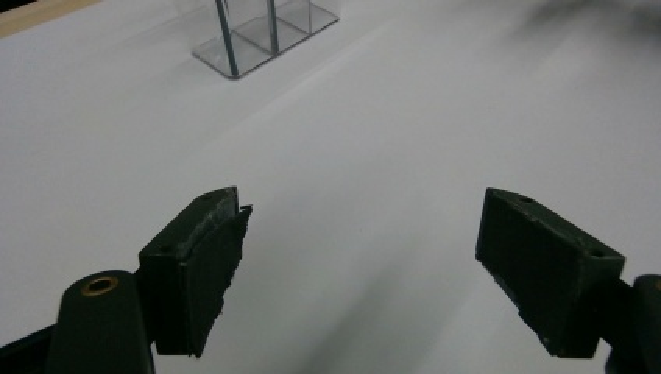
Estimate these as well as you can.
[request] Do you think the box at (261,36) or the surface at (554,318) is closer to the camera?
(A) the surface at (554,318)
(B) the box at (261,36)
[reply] A
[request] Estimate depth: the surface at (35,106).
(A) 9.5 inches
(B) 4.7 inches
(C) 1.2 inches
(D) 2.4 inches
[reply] A
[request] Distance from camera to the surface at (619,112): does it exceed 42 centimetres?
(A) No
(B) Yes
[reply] A
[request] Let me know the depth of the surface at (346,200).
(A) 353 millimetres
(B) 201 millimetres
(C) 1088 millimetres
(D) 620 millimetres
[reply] B
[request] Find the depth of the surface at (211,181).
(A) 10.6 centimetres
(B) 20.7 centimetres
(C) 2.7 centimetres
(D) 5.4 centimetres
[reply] B
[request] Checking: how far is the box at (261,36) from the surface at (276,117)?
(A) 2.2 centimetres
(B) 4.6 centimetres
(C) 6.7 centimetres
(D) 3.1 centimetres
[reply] C
